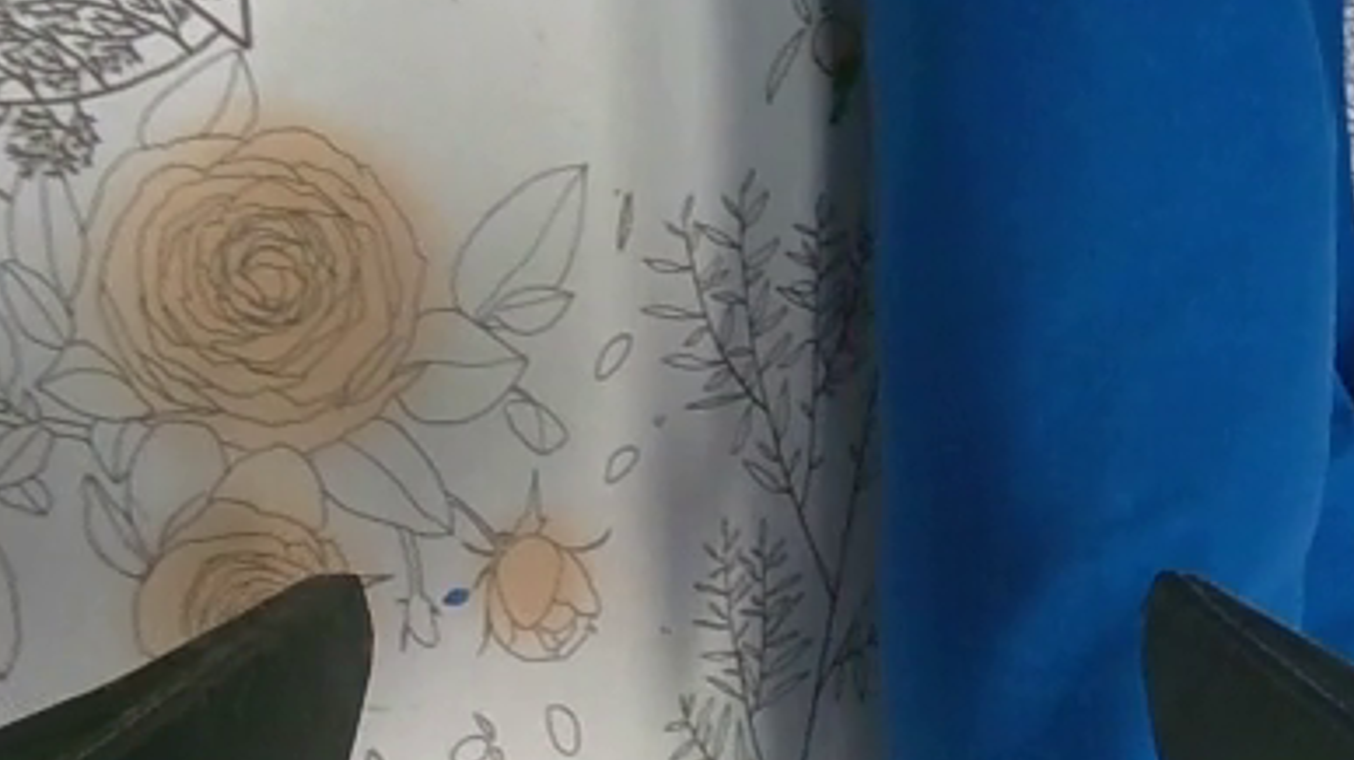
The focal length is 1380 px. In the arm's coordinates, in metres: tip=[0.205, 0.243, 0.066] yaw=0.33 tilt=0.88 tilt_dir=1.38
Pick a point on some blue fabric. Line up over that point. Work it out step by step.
Blue fabric: pixel (1149, 376)
Where the gripper would land: (562, 518)
Gap right in the picture ≈ 0.052 m
Gap up in the picture ≈ 0.023 m
Picture right, in the arm's axes = (cos(yaw), sin(yaw)) = (cos(0.33), sin(0.33)) = (0.946, 0.324)
Picture up, in the arm's axes = (-sin(yaw), cos(yaw)) = (-0.324, 0.946)
Move = gap right × picture right + gap up × picture up = 0.052 × (0.946, 0.324) + 0.023 × (-0.324, 0.946) = (0.042, 0.039) m
Goal = tip + move = (0.205, 0.243) + (0.042, 0.039) = (0.247, 0.282) m
Distance to move = √(0.042² + 0.039²) = 0.057 m
Lined up before the move (within 0.02 m)? 0.057 ≥ 0.02, so no
